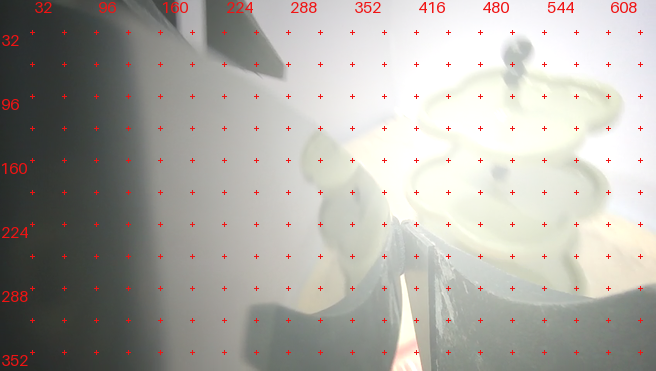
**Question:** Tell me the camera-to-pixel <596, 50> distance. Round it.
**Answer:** 49 cm

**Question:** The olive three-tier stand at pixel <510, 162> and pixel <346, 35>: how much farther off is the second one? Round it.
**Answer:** 45 cm

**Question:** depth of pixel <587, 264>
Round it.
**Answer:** 48 cm

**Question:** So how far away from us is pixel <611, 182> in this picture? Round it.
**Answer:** 55 cm

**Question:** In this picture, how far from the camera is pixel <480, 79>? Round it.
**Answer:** 44 cm

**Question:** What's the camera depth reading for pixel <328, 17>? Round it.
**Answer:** 72 cm

